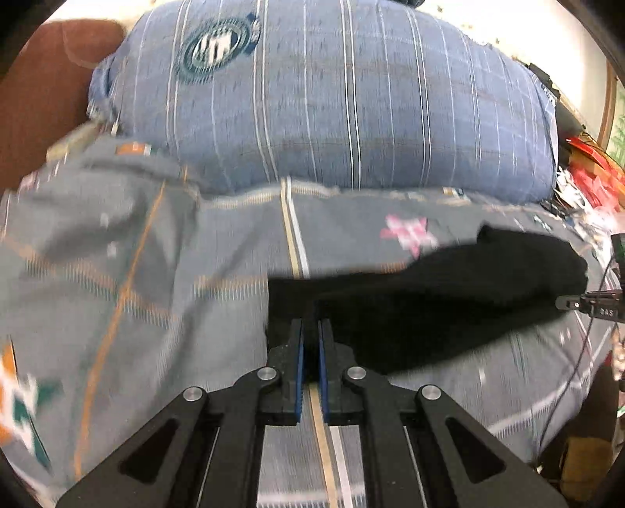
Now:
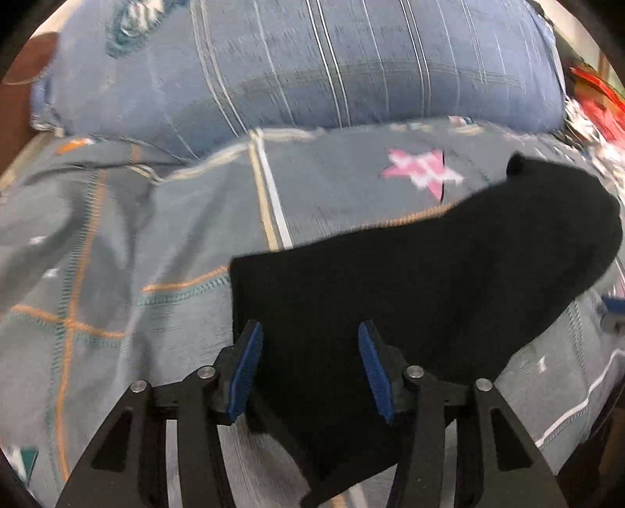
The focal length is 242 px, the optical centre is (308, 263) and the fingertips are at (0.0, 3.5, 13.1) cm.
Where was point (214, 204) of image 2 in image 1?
[251, 234]
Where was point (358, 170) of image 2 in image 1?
[361, 228]
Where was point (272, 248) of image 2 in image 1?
[294, 276]
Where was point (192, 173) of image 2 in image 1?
[232, 206]
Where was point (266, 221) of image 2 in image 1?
[292, 255]
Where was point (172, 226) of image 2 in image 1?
[215, 243]
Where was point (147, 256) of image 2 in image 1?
[189, 262]
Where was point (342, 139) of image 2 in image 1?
[351, 200]
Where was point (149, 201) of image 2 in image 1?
[194, 218]
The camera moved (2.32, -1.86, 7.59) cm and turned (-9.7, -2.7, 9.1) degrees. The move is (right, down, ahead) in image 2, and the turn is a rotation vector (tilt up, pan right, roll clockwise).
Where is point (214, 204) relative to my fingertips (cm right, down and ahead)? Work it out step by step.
Match in image 1: (251, 234)
Lens distortion: too large to triangulate
Estimated depth ~ 21.4 cm
Right of the camera ~ -8.9 cm
Down from the camera ~ -5.7 cm
Offset = (right, down, depth) - fingertips = (-8.9, -5.7, 21.4) - (0.0, 3.5, 13.1) = (-8.9, -9.2, 8.3) cm
Between the fingers? no
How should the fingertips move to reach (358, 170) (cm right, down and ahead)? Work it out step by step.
Match in image 1: (361, 228)
Lens distortion: small
With the camera's turn undone = (361, 228) rotated by (9.7, 2.7, -9.1) degrees = (366, 175)
Shift in x = 366 - 358 = 8 px, too small to triangulate
Estimated depth ~ 22.6 cm
Right of the camera ~ 5.0 cm
Down from the camera ~ -9.3 cm
Offset = (right, down, depth) - fingertips = (5.0, -9.3, 22.6) - (0.0, 3.5, 13.1) = (5.0, -12.8, 9.5) cm
Between the fingers? no
